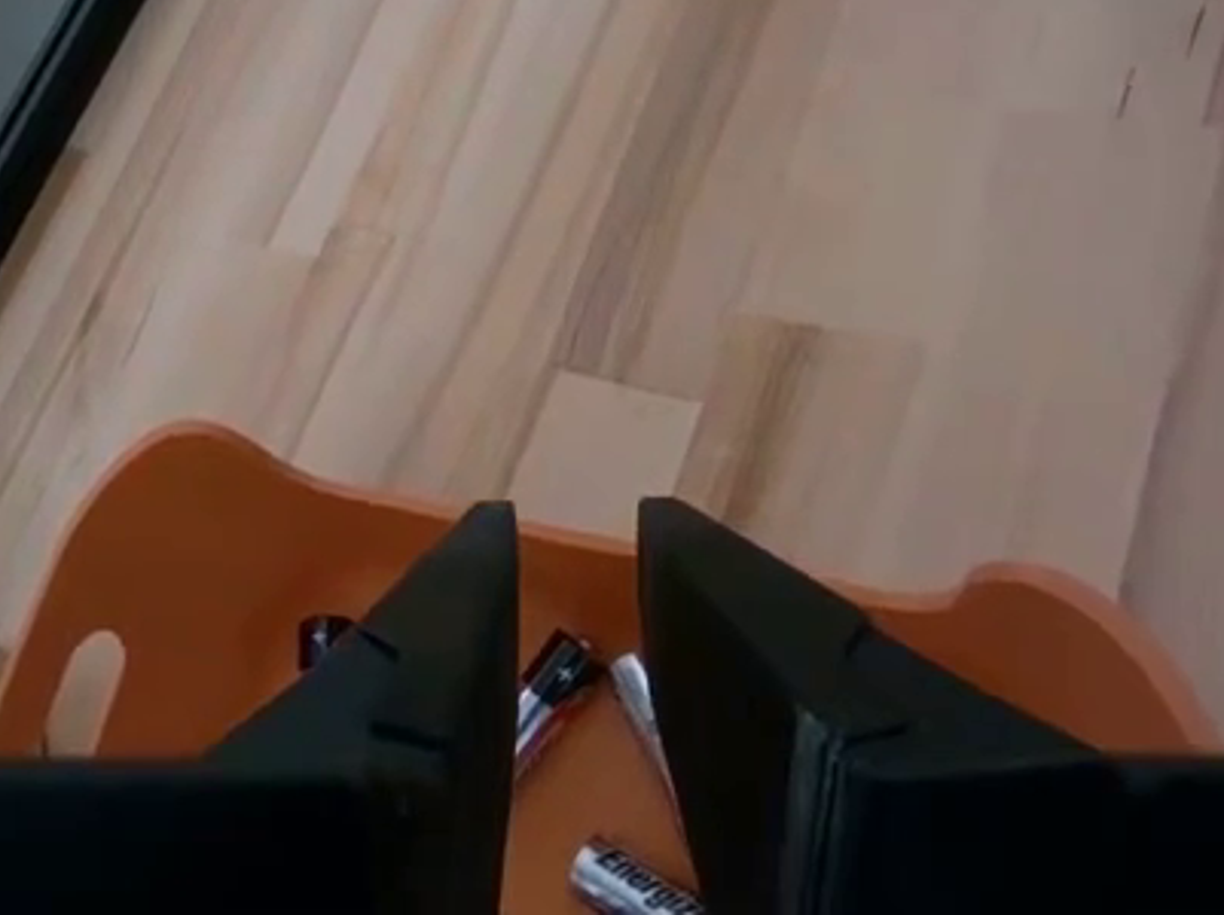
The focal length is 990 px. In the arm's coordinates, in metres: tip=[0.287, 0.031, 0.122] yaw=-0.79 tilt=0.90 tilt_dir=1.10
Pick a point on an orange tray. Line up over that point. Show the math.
Orange tray: pixel (196, 550)
Where the gripper would land: (743, 720)
Offset right in the picture ≈ -0.110 m
Offset up in the picture ≈ 0.036 m
Picture right, in the arm's axes = (cos(yaw), sin(yaw)) = (cos(-0.79), sin(-0.79)) = (0.704, -0.710)
Picture up, in the arm's axes = (-sin(yaw), cos(yaw)) = (0.710, 0.704)
Move = offset right × picture right + offset up × picture up = -0.110 × (0.704, -0.710) + 0.036 × (0.710, 0.704) = (-0.052, 0.103) m
Target = tip + move = (0.287, 0.031) + (-0.052, 0.103) = (0.235, 0.134) m
Distance to move = √((-0.052)² + 0.103²) = 0.115 m
Lined up already (within 0.02 m)? 0.115 ≥ 0.02, so no
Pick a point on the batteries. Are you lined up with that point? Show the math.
Batteries: pixel (560, 687)
Where the gripper would land: (743, 720)
Offset right in the picture ≈ -0.038 m
Offset up in the picture ≈ 0.008 m
Picture right, in the arm's axes = (cos(yaw), sin(yaw)) = (cos(-0.79), sin(-0.79)) = (0.704, -0.710)
Picture up, in the arm's axes = (-sin(yaw), cos(yaw)) = (0.710, 0.704)
Move = offset right × picture right + offset up × picture up = -0.038 × (0.704, -0.710) + 0.008 × (0.710, 0.704) = (-0.021, 0.033) m
Target = tip + move = (0.287, 0.031) + (-0.021, 0.033) = (0.266, 0.064) m
Distance to move = √((-0.021)² + 0.033²) = 0.039 m
Lined up (within 0.02 m)? 0.039 ≥ 0.02, so no
